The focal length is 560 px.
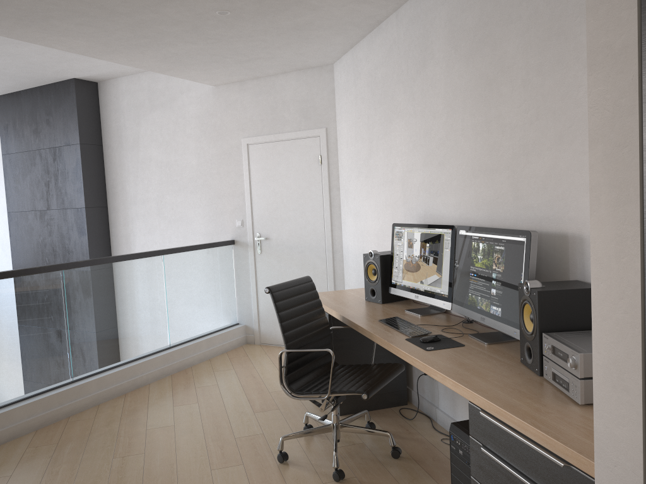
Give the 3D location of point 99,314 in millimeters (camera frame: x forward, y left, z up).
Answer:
(4394, 1757, -567)

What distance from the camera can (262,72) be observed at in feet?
17.4

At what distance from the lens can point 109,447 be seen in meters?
3.46

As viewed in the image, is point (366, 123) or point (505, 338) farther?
point (366, 123)

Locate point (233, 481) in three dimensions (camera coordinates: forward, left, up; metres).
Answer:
(2.96, 0.47, -1.27)

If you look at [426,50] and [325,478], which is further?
[426,50]

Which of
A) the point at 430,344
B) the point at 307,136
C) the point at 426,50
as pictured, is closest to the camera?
the point at 430,344

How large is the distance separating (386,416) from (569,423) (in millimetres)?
2174

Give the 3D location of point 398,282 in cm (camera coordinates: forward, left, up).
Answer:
(358, -48, -26)

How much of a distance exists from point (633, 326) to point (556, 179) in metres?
1.22

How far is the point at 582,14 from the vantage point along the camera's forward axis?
215cm

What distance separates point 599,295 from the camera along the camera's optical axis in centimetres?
136

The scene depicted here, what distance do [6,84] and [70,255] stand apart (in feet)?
6.92

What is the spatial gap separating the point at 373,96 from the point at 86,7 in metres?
2.03

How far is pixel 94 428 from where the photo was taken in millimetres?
3790

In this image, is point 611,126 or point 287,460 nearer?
point 611,126

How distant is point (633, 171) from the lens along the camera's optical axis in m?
1.24

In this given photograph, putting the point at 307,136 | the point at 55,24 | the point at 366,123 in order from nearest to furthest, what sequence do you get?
the point at 55,24, the point at 366,123, the point at 307,136

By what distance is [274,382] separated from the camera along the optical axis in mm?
4565

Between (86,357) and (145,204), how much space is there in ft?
8.31

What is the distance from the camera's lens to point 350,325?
3.27m

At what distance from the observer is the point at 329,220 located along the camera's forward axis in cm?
528

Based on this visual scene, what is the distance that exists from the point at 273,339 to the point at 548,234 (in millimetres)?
3755
